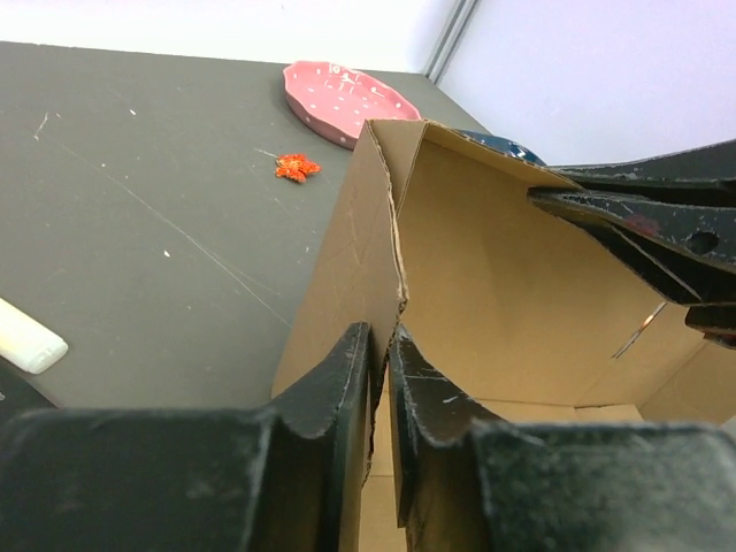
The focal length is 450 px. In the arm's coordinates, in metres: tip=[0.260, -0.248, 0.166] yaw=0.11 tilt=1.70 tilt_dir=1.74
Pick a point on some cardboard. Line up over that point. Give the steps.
Cardboard: pixel (510, 299)
Going straight down, the gripper lands at: (274, 504)
Error right in the picture ≈ 0.102 m
Error up in the picture ≈ 0.095 m
Picture right, in the arm's axes = (cos(yaw), sin(yaw)) = (cos(0.11), sin(0.11)) = (0.994, 0.110)
Picture up, in the arm's axes = (-sin(yaw), cos(yaw)) = (-0.110, 0.994)
Move = error right × picture right + error up × picture up = 0.102 × (0.994, 0.110) + 0.095 × (-0.110, 0.994) = (0.091, 0.106) m
Target = tip + move = (0.260, -0.248) + (0.091, 0.106) = (0.351, -0.142) m
Length of the move = √(0.091² + 0.106²) = 0.140 m
Lined up before the move (within 0.02 m)? 0.140 ≥ 0.02, so no
